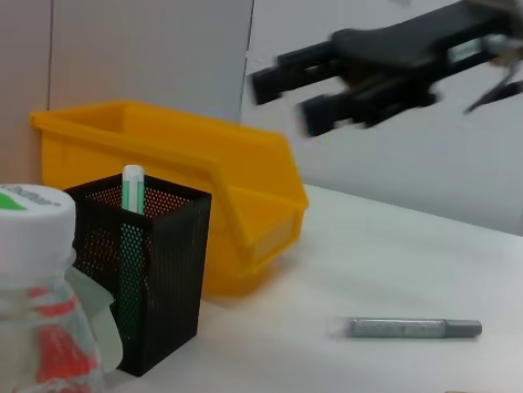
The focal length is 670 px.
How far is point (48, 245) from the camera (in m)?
0.196
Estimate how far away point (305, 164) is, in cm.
95.9
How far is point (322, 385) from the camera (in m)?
0.452
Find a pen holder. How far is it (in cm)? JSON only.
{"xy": [145, 257], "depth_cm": 40.9}
